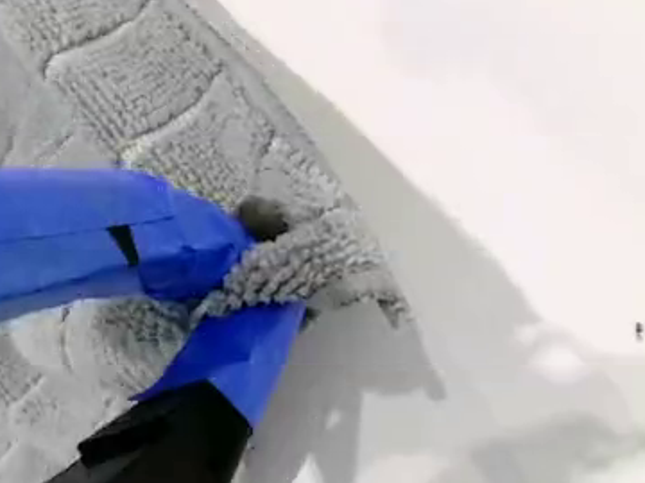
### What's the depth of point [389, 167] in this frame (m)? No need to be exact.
0.17m

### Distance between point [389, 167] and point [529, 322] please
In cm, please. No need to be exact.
4cm

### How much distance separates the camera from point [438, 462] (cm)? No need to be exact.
18cm

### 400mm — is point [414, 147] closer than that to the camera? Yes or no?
yes

